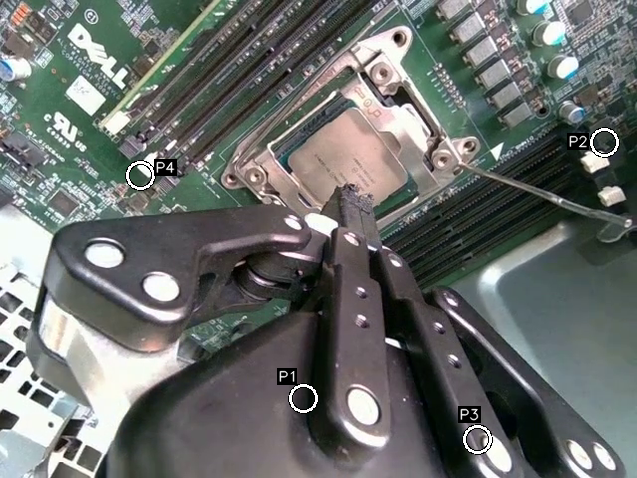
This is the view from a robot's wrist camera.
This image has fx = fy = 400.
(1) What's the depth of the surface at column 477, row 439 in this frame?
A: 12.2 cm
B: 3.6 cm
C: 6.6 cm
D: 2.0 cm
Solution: C
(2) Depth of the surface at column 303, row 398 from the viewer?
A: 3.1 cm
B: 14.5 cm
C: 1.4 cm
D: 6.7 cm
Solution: D
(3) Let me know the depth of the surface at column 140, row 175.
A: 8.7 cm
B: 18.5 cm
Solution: B
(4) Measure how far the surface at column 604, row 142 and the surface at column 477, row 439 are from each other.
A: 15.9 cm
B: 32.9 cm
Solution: A
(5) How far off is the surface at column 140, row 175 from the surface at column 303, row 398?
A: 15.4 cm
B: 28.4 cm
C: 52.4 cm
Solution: A
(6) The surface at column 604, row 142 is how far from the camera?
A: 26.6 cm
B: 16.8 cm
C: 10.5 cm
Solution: B
